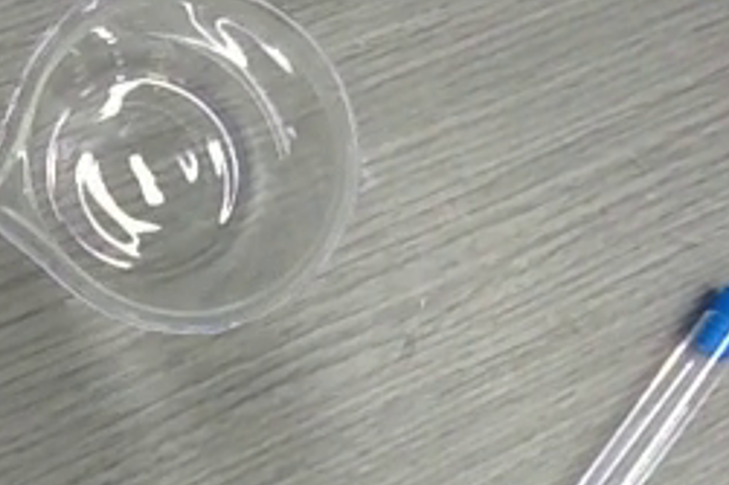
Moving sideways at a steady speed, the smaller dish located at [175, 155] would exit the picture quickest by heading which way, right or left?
Left.
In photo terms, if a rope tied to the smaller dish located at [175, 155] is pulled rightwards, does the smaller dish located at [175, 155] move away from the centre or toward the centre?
Toward the centre.
